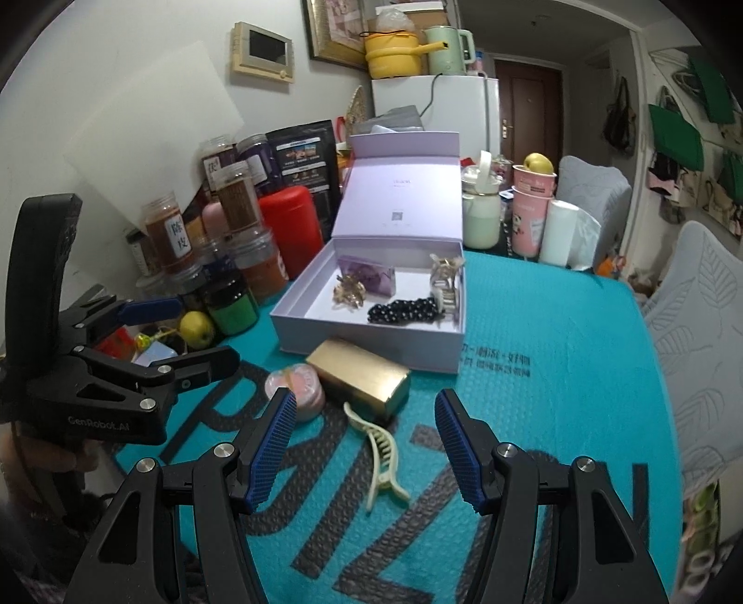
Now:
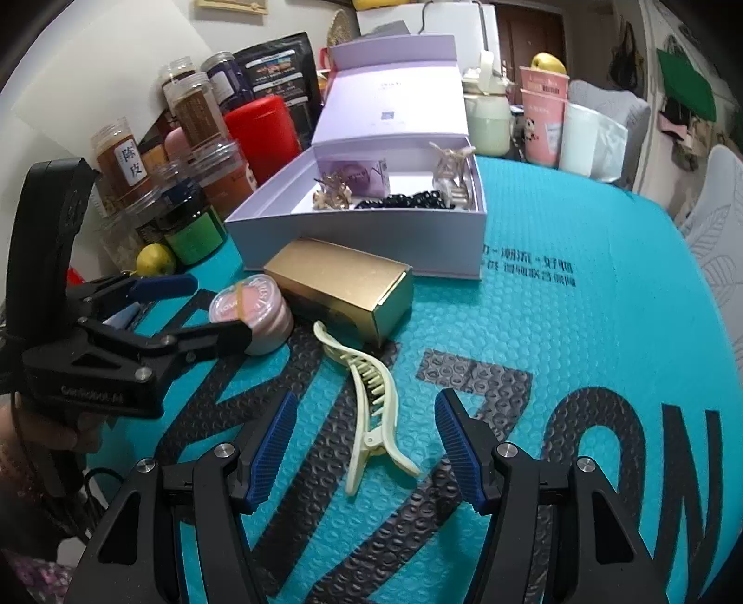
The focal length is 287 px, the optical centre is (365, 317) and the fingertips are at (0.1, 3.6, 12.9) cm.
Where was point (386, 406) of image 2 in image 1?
[391, 459]
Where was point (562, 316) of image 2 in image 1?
[514, 400]
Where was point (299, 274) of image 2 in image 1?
[334, 369]
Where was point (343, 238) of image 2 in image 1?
[362, 341]
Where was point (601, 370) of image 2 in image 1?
[538, 439]
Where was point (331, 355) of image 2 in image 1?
[354, 425]
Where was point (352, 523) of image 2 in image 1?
[368, 529]
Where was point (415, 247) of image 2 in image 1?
[413, 352]
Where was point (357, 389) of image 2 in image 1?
[373, 448]
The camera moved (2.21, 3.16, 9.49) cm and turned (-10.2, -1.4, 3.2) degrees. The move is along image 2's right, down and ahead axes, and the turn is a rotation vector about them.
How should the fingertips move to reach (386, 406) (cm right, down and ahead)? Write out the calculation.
Match in image 1: (391, 459)
Lens distortion: too large to triangulate
Depth ≈ 13.6 cm
Right of the camera ≈ 1.0 cm
Down from the camera ≈ 4.4 cm
From the fingertips = (right, down, depth) − fingertips = (1.0, 4.4, 13.6) − (0.1, 3.6, 12.9) = (0.9, 0.8, 0.7) cm
Between the fingers? yes
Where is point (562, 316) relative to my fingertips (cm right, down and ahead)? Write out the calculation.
Match in image 1: (514, 400)
Lens distortion: too large to triangulate
Depth ≈ 17.3 cm
Right of the camera ≈ 14.3 cm
Down from the camera ≈ -0.1 cm
From the fingertips = (right, down, depth) − fingertips = (14.3, -0.1, 17.3) − (0.1, 3.6, 12.9) = (14.2, -3.7, 4.4) cm
Between the fingers? no
